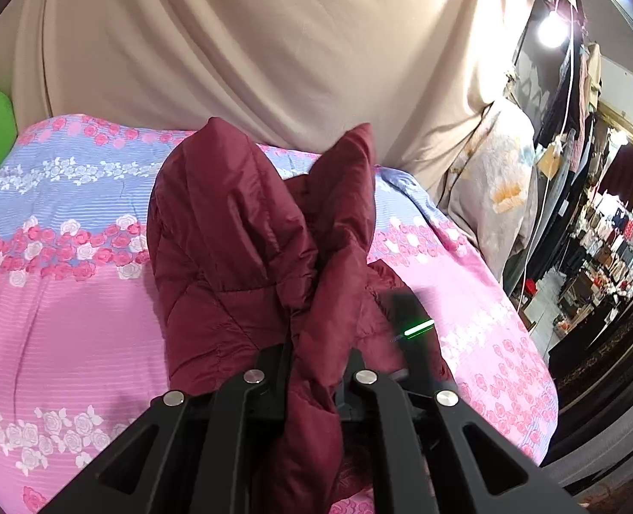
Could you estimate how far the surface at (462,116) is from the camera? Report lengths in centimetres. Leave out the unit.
67.2
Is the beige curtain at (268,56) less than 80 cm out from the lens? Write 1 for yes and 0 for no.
1
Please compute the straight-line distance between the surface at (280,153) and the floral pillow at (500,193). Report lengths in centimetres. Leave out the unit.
64.5
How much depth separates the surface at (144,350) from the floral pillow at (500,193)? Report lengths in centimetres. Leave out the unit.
40.8
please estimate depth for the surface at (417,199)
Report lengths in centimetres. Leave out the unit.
71.0
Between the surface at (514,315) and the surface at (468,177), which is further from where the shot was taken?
surface at (468,177)
